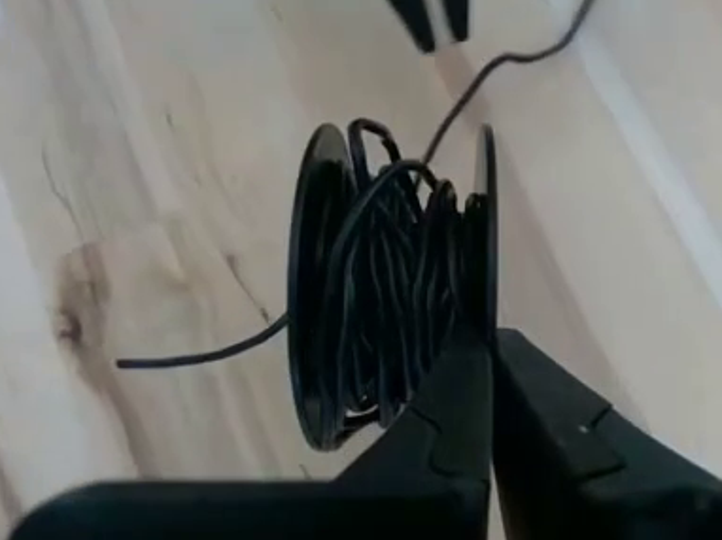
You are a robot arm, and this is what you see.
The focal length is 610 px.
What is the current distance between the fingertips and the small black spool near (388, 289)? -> roughly 0.025 m
